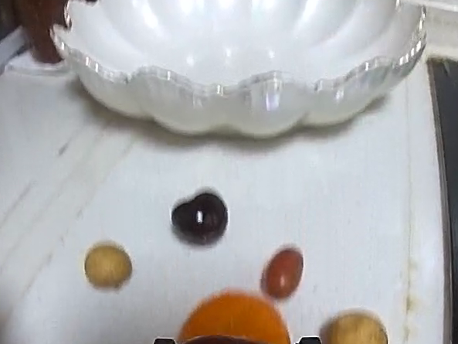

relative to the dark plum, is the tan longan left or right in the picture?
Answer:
left
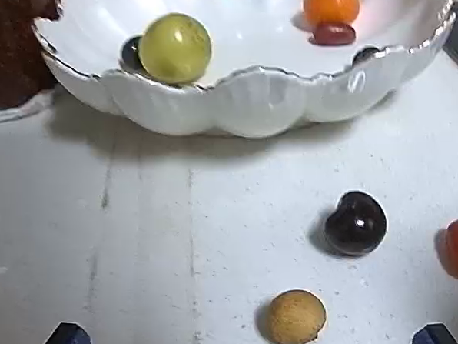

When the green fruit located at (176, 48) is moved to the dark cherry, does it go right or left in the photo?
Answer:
right
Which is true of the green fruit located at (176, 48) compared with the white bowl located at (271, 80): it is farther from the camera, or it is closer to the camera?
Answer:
farther
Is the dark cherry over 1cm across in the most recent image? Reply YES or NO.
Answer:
YES
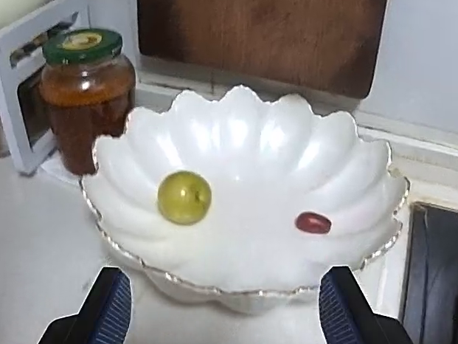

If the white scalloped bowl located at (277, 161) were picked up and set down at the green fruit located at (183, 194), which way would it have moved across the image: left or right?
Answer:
left
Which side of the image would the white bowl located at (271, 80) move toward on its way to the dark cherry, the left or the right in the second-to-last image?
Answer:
right
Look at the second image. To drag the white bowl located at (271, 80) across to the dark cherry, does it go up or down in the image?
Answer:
down
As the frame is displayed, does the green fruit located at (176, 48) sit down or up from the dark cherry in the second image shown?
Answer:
up
